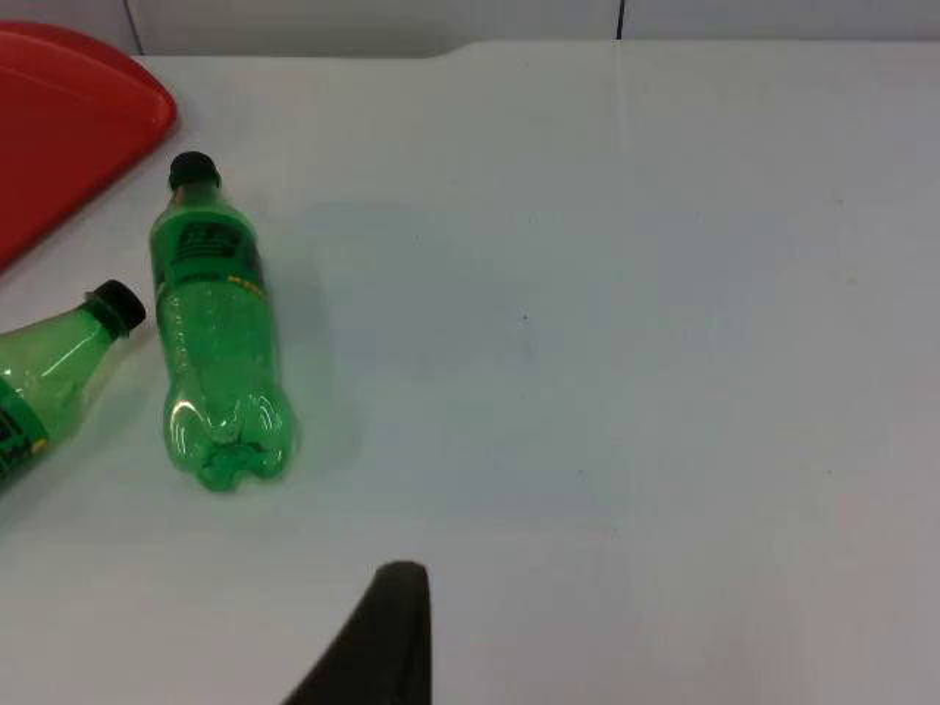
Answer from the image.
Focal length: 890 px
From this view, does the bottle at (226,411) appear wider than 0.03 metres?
yes

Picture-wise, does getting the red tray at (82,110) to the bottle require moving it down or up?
down

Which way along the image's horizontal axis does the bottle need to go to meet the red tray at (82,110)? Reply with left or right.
left

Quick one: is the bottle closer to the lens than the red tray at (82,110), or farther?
closer

